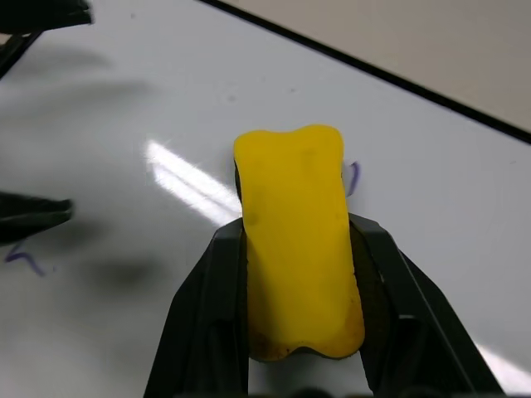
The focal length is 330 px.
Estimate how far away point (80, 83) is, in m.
0.142
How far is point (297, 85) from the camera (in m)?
0.134
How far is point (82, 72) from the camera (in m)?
0.144
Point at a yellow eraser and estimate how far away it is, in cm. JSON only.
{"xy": [303, 296], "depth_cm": 8.2}
